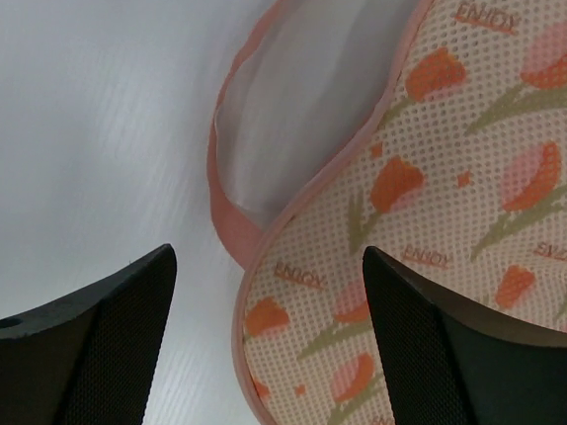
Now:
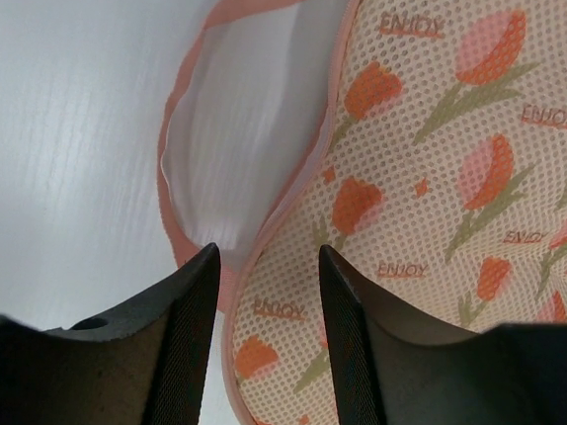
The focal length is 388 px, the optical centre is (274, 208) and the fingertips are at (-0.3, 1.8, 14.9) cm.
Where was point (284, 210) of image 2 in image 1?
[325, 178]
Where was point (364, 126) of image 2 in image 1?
[419, 108]
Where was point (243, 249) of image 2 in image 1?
[274, 209]
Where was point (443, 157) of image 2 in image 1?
[491, 153]
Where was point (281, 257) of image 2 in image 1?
[311, 224]
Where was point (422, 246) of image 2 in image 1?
[451, 238]
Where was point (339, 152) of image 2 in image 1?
[390, 130]
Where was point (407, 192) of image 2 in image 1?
[449, 181]
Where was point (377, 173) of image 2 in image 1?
[424, 157]
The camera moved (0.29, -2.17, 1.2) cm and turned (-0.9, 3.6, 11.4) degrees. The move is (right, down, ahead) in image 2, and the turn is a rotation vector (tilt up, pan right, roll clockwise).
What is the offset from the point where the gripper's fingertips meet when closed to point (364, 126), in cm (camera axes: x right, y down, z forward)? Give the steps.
Same point in image 1: (419, 108)
Lens distortion: small
Corrected for the turn = (419, 108) rotated by (0.9, -3.6, -11.4) degrees = (370, 80)
Parallax in y = 80 − 126 = -46 px
Pixels from centre = 80 − 208 = -128 px
Depth = (focal length × move down − pixels from centre × move ahead) / parallax = (388 × (-2.17) − (-128) × 1.2) / (-46) = (-841.96 − (-153.6)) / (-46) = -688.36 / (-46) = 15.0 cm
Right of the camera = (x − centre x) × depth / focal length = (364 − 274) × 15.0 / 388 = 3.5 cm
Down from the camera = (y − centre y) × depth / focal length = (126 − 208) × 15.0 / 388 = -3.2 cm
Offset = (right, down, depth) − fingertips = (3.5, -3.2, 15.0) − (-0.3, 1.8, 14.9) = (3.8, -5.0, 0.1) cm
Would closing now pinch that exact spot? no
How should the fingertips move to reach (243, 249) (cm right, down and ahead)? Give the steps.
Same point in image 1: (274, 209)
Lens distortion: small
Corrected for the turn = (274, 209) rotated by (0.9, -3.6, -11.4) degrees = (249, 205)
Parallax in y = 205 − 249 = -44 px
Pixels from centre = 205 − 208 = -3 px
Depth = (focal length × move down − pixels from centre × move ahead) / parallax = (388 × (-2.17) − (-3) × 1.2) / (-44) = (-841.96 − (-3.6)) / (-44) = -838.36 / (-44) = 19.1 cm
Right of the camera = (x − centre x) × depth / focal length = (243 − 274) × 19.1 / 388 = -1.5 cm
Down from the camera = (y − centre y) × depth / focal length = (249 − 208) × 19.1 / 388 = 2.0 cm
Offset = (right, down, depth) − fingertips = (-1.5, 2.0, 19.1) − (-0.3, 1.8, 14.9) = (-1.2, 0.2, 4.2) cm
Would closing now pinch that exact spot? no
